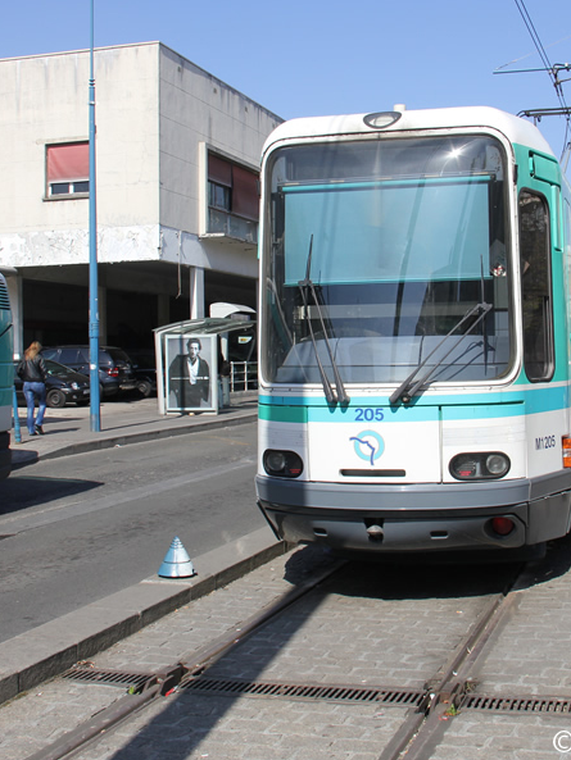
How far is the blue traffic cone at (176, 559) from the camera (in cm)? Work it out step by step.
Opposite edges: (176, 535), (176, 578)
Real size ≈ 30.3 cm
Size in the image = 578 - 535 = 43 px
Focal length ≈ 930 px
Depth = focal length * real size / size in the image = 930 * 30.3 / 43 = 655.3 cm
